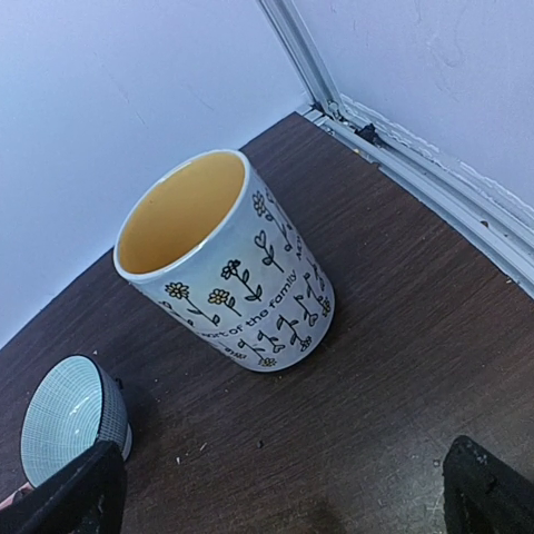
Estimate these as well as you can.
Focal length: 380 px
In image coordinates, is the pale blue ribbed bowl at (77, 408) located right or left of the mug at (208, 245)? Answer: Left
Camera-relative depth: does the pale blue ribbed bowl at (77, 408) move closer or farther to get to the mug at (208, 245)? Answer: Closer
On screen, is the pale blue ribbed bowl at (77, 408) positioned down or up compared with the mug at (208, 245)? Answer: Down
